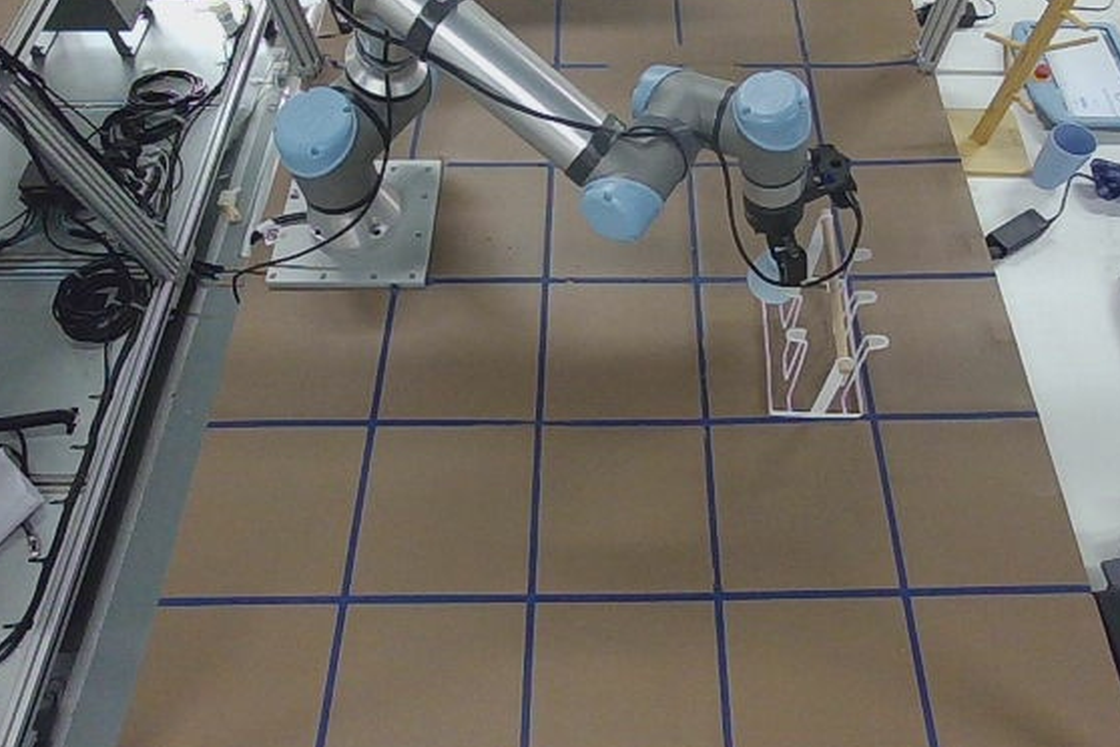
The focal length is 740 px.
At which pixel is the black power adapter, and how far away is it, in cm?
(1014, 233), 128.3 cm
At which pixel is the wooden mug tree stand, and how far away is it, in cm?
(996, 139), 140.1 cm
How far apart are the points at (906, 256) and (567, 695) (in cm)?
82.1
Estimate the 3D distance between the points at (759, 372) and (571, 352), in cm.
28.3
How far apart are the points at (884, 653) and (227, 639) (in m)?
0.81
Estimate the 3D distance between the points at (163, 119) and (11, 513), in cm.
119.0
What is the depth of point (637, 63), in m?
1.42
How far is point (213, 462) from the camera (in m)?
1.03
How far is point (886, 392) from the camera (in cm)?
108.0
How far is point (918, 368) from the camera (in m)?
1.09
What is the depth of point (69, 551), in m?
1.62
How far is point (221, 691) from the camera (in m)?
0.89
